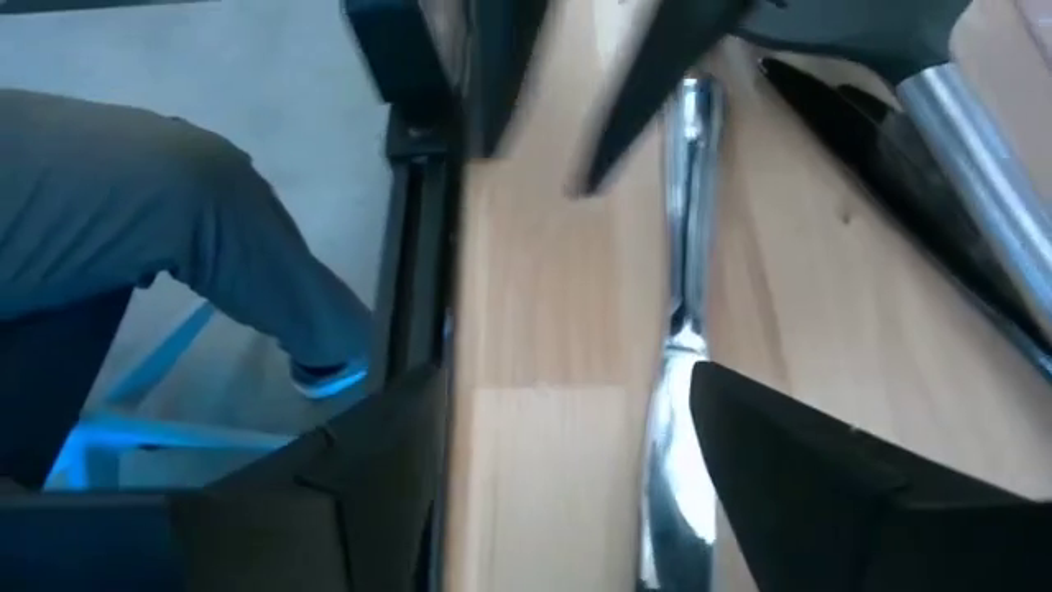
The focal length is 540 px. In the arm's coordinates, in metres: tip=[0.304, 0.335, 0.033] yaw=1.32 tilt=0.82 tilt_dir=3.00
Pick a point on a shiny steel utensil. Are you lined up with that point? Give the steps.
Shiny steel utensil: at (678, 545)
Where the gripper would land if it went straight down: (580, 431)
Offset right in the picture ~ 0.024 m
Offset up in the picture ~ -0.029 m
Picture right, in the arm's axes = (cos(yaw), sin(yaw)) = (cos(1.32), sin(1.32)) = (0.248, 0.969)
Picture up, in the arm's axes = (-sin(yaw), cos(yaw)) = (-0.969, 0.248)
Move = offset right * picture right + offset up * picture up = 0.024 * (0.248, 0.969) + (-0.029) * (-0.969, 0.248) = (0.034, 0.016) m
Goal = tip + move = (0.304, 0.335) + (0.034, 0.016) = (0.338, 0.351) m
Distance to move = sqrt(0.034**2 + 0.016**2) = 0.038 m
Lined up (within 0.02 m)? 0.038 >= 0.02, so no
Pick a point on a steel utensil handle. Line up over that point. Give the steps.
Steel utensil handle: at (973, 153)
Where the gripper would land if it went straight down: (580, 431)
Offset right in the picture ~ 0.117 m
Offset up in the picture ~ 0.072 m
Picture right, in the arm's axes = (cos(yaw), sin(yaw)) = (cos(1.32), sin(1.32)) = (0.248, 0.969)
Picture up, in the arm's axes = (-sin(yaw), cos(yaw)) = (-0.969, 0.248)
Move = offset right * picture right + offset up * picture up = 0.117 * (0.248, 0.969) + 0.072 * (-0.969, 0.248) = (-0.041, 0.131) m
Goal = tip + move = (0.304, 0.335) + (-0.041, 0.131) = (0.263, 0.466) m
Distance to move = sqrt((-0.041)**2 + 0.131**2) = 0.137 m
Lined up already (within 0.02 m)? 0.137 >= 0.02, so no
